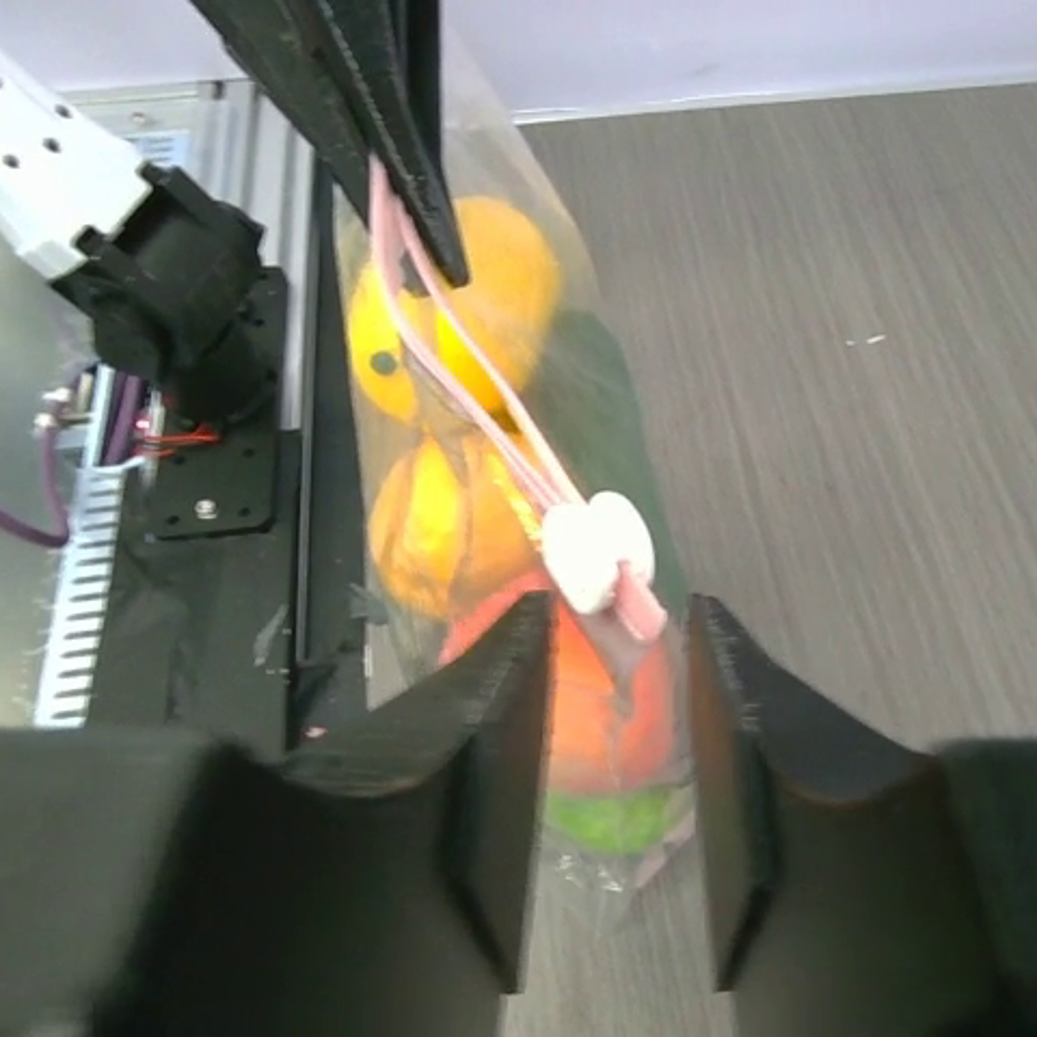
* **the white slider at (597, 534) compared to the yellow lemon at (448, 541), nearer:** The white slider
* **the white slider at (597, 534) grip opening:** 1.5 cm
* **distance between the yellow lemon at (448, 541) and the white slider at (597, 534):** 13.2 cm
